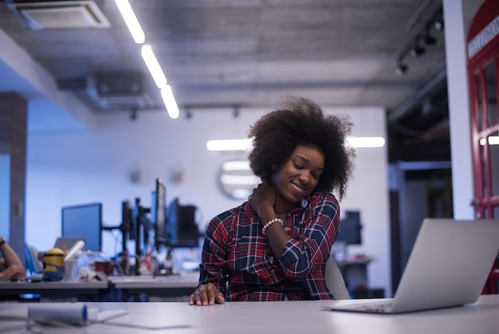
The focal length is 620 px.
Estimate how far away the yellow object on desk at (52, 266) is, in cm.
387.5
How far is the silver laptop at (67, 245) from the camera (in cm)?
436.3
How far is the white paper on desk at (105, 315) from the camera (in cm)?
130.7
